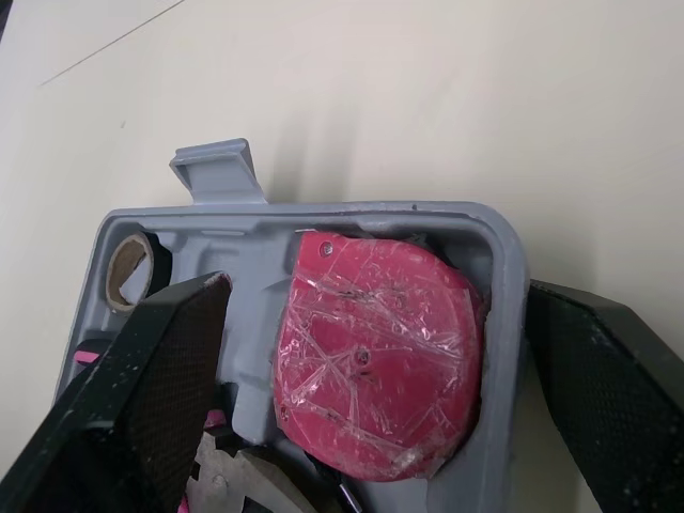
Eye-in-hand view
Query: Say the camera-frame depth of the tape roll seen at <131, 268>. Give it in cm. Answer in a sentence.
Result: From where the picture was taken, the tape roll seen at <131, 268> is about 20 cm away.
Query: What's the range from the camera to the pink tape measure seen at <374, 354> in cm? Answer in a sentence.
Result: The distance between the camera and the pink tape measure seen at <374, 354> comes out to 10 cm.
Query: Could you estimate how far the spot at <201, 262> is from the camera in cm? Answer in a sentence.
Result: The camera sees the spot at <201, 262> at a depth of 18 cm.
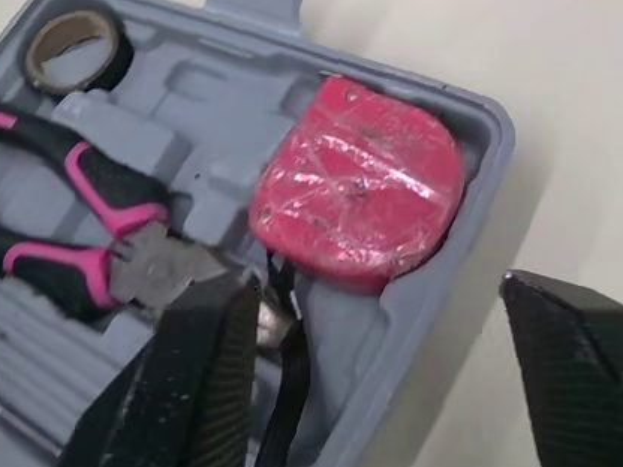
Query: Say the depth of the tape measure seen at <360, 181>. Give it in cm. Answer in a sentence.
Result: From where the picture was taken, the tape measure seen at <360, 181> is about 17 cm away.
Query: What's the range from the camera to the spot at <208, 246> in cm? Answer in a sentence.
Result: The distance between the camera and the spot at <208, 246> comes out to 19 cm.
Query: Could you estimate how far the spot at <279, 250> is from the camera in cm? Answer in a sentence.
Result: The camera sees the spot at <279, 250> at a depth of 17 cm.
